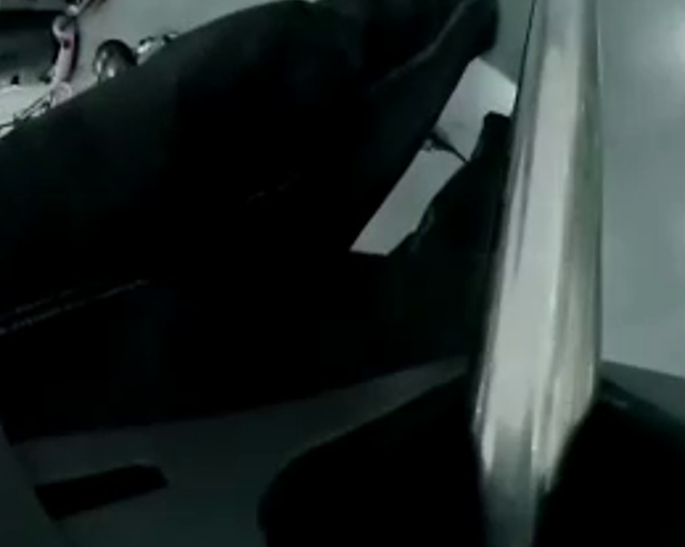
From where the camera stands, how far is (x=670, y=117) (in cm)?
49.4

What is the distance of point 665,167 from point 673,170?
0.02 meters

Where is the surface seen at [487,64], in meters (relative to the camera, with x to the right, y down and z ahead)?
(0.261, -0.408, 0.682)

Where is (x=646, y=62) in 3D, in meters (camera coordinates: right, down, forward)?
(0.498, -0.353, 0.477)

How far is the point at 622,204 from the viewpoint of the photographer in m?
0.63

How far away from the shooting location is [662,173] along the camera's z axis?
1.808ft

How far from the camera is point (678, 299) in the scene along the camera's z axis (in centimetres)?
64.5

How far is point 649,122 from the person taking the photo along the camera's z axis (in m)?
0.53

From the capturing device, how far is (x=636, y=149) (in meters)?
0.56

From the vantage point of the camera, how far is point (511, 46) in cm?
63.0

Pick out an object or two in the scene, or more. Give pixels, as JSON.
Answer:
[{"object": "shiny handle", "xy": [546, 186]}]

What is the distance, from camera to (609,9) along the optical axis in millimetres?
475
